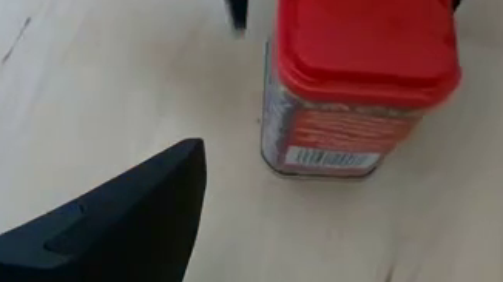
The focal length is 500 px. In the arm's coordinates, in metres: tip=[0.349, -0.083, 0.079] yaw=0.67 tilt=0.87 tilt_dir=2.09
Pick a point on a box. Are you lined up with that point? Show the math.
Box: at (358, 26)
Spot straight below the gripper: (294, 241)
Error right in the picture ≈ 0.004 m
Error up in the picture ≈ 0.037 m
Picture right, in the arm's axes = (cos(yaw), sin(yaw)) = (cos(0.67), sin(0.67)) = (0.784, 0.621)
Picture up, in the arm's axes = (-sin(yaw), cos(yaw)) = (-0.621, 0.784)
Move = error right × picture right + error up × picture up = 0.004 × (0.784, 0.621) + 0.037 × (-0.621, 0.784) = (-0.020, 0.031) m
Target = tip + move = (0.349, -0.083) + (-0.020, 0.031) = (0.329, -0.052) m
Distance to move = √((-0.020)² + 0.031²) = 0.037 m
Lined up (within 0.02 m)? 0.037 ≥ 0.02, so no
